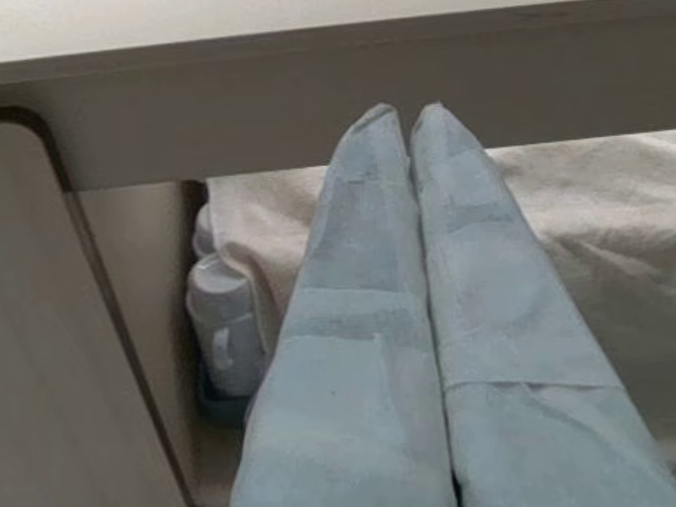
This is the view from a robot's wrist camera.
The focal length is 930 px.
* **point (53, 433) z-depth (centimetres):** 75
* **lens-to-point (540, 196) distance (centimetres):** 84
* **point (123, 173) depth (from camera) (centimetres):** 57
